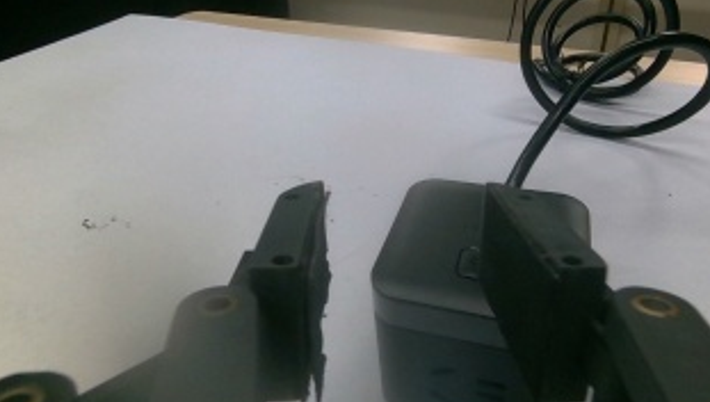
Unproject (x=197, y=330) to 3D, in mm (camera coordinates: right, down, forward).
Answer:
(-21, 18, 68)

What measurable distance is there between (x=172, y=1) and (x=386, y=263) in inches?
44.84

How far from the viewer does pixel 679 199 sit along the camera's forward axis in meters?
0.24

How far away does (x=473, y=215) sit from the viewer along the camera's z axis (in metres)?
0.16

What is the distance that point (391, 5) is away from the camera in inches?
60.95

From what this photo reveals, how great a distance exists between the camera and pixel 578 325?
0.07m

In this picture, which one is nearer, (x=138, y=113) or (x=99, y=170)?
(x=99, y=170)

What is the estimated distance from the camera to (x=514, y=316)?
8.8 centimetres

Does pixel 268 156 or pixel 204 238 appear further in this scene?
pixel 268 156

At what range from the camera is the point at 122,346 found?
0.669ft

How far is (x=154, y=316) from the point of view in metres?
0.21

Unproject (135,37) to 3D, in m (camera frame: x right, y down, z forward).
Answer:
(-0.242, -0.181, 0.545)

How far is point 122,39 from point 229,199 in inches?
14.51

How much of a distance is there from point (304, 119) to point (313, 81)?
0.07m

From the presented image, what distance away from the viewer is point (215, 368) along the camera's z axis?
6.1 cm

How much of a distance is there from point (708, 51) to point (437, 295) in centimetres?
18.0

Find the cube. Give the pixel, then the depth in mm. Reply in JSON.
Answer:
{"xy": [448, 304], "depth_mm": 132}

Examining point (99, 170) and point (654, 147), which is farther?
point (99, 170)
